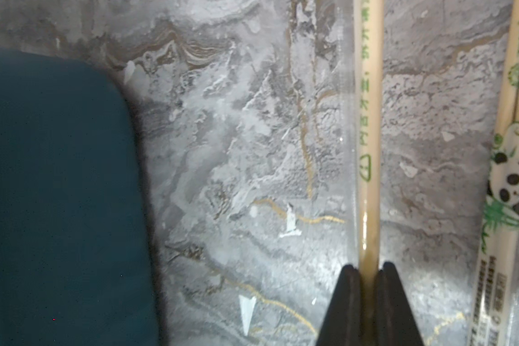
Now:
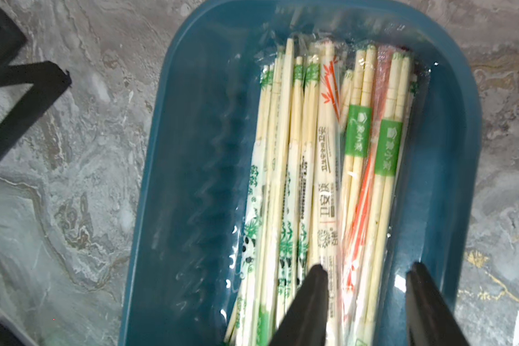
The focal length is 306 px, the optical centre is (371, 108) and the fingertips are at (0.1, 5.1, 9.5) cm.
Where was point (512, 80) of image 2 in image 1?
[172, 52]
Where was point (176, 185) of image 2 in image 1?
out of view
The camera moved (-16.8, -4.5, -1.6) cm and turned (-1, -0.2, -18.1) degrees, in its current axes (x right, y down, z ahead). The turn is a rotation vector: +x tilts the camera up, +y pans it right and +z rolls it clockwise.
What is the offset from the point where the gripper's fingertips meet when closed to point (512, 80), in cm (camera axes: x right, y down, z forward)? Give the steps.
In image 1: (172, 52)
Lens distortion: small
With the camera's turn undone = (172, 52) rotated by (1, 0.2, 18.1) degrees = (201, -12)
Shift in x = 201 - 512 = -311 px
Pixels from centre = 201 - 371 = -170 px
Depth = (focal length · move right - pixels from centre · move ahead) / shift = (306 · (-16.8) - (-170) · (-1.6)) / (-311) = (-5140.8 - 272) / (-311) = -5412.8 / (-311) = 17.4 cm
Right of the camera = (x - centre x) · depth / focal length = (512 - 371) · 17.4 / 306 = 8.0 cm
Down from the camera = (y - centre y) · depth / focal length = (80 - 108) · 17.4 / 306 = -1.6 cm
From the fingertips = (right, down, depth) - fingertips = (8.0, -1.6, 17.4) - (0.1, 5.1, 9.5) = (7.9, -6.7, 7.9) cm
If I closed now, would that point be between the fingertips? no
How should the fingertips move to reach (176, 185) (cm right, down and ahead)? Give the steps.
In image 1: out of view, so can't triangulate
Depth by eye ≈ 17.8 cm
Right of the camera ≈ -11.3 cm
Down from the camera ≈ 4.2 cm
From the fingertips = (right, down, depth) - fingertips = (-11.3, 4.2, 17.8) - (0.1, 5.1, 9.5) = (-11.4, -0.9, 8.3) cm
If I closed now, would that point be between the fingertips? no
